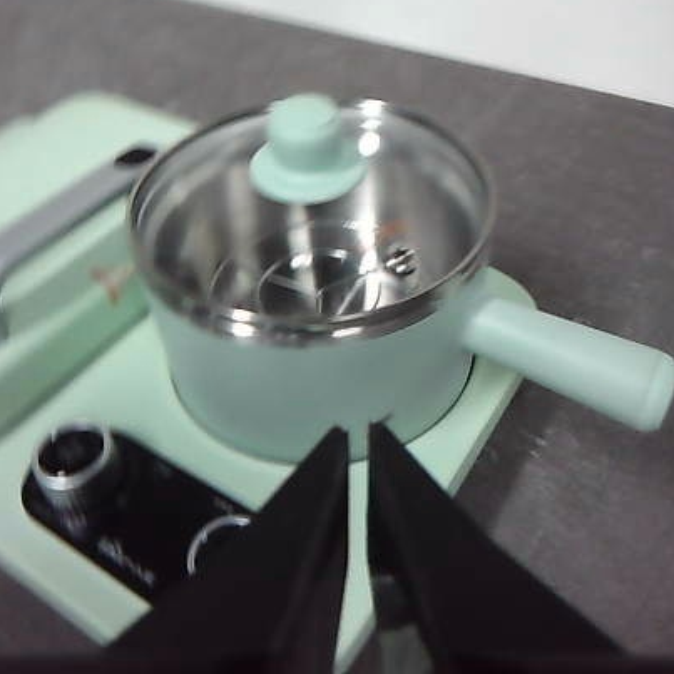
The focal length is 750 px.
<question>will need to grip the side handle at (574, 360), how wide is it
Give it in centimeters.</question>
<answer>2.9</answer>
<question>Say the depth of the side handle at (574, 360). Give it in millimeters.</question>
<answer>295</answer>
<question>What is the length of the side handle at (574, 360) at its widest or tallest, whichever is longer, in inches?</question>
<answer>3.2</answer>
